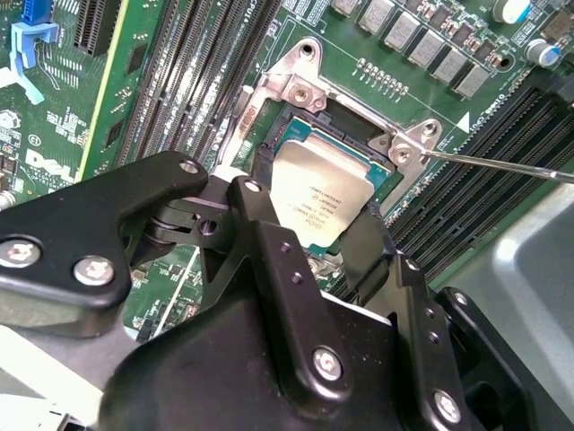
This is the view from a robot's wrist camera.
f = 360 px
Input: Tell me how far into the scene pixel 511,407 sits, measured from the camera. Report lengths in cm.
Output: 9.0 cm.
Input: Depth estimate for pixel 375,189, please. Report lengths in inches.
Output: 5.8 in.
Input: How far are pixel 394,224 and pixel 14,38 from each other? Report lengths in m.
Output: 0.158 m.
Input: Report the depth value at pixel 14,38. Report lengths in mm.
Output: 112 mm.
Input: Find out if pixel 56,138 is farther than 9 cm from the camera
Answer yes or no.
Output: Yes.
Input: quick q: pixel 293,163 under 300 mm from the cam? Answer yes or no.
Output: Yes.
